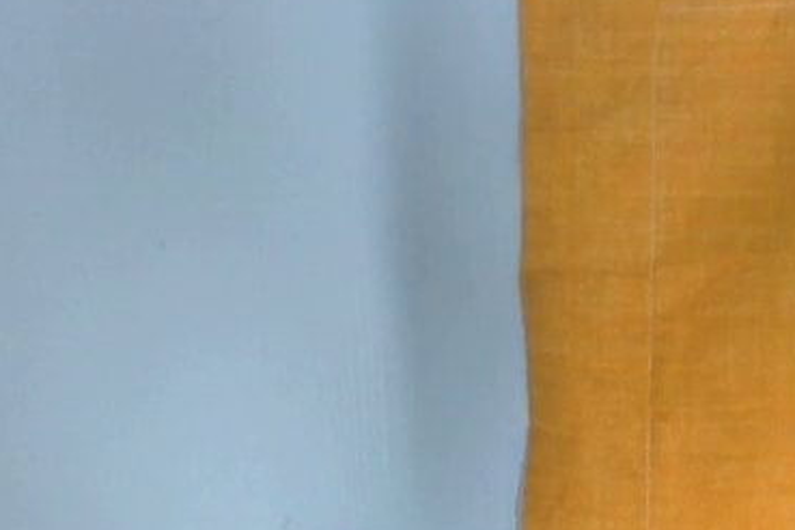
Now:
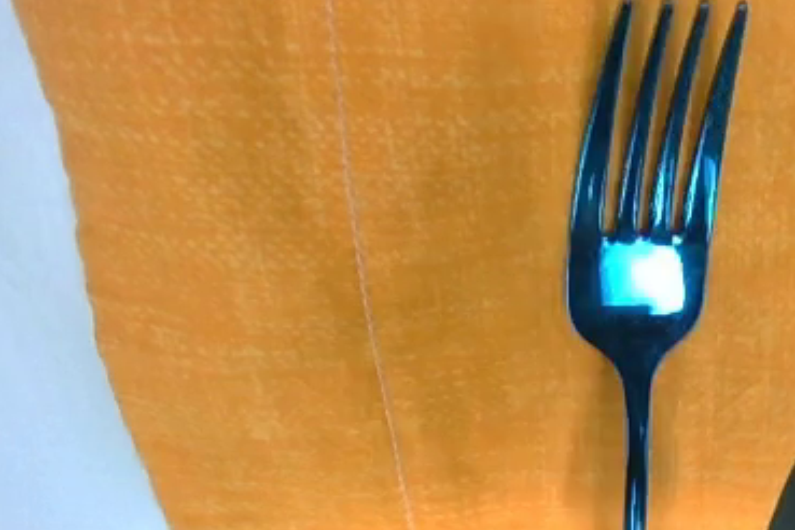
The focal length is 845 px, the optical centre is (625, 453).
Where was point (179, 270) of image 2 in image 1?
[567, 481]
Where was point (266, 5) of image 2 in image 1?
[626, 379]
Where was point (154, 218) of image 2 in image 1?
[561, 459]
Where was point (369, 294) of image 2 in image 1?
[648, 494]
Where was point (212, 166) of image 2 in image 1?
[591, 438]
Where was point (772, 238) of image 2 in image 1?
out of view
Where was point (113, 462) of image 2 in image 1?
out of view
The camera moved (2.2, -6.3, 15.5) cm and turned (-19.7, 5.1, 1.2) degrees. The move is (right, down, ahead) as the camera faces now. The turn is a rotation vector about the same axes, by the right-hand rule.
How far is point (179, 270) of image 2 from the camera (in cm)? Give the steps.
In image 1: (567, 481)
Lens distortion: small
Without the rotation = (567, 481) rotated by (19.7, -5.1, -1.2) degrees = (483, 182)
Shift in x = 483 - 179 = 304 px
Pixels from centre = 483 - 625 = -142 px
Depth = (focal length · move right - pixels from centre · move ahead) / shift = (845 · 2.2 - (-142) · 15.5) / 304 = (1859 - (-2201)) / 304 = 4060 / 304 = 13.4 cm
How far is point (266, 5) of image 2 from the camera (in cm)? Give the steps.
In image 1: (626, 379)
Lens distortion: small
Without the rotation = (626, 379) rotated by (19.7, -5.1, -1.2) degrees = (541, 64)
Shift in x = 541 - 266 = 275 px
Pixels from centre = 541 - 625 = -84 px
Depth = (focal length · move right - pixels from centre · move ahead) / shift = (845 · 2.2 - (-84) · 15.5) / 275 = (1859 - (-1302)) / 275 = 3161 / 275 = 11.5 cm
